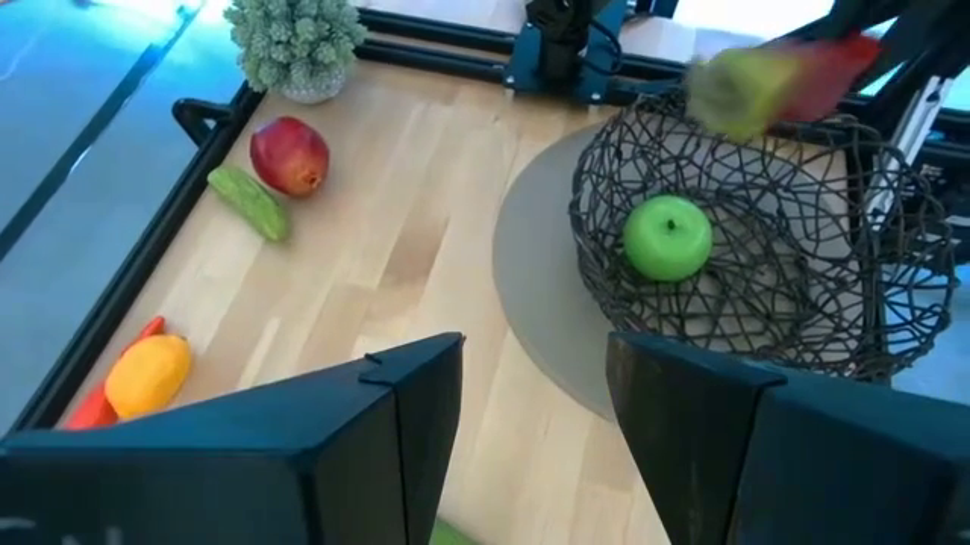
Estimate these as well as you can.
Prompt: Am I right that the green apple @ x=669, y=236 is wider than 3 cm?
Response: yes

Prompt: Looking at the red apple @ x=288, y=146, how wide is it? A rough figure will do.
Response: 8 cm

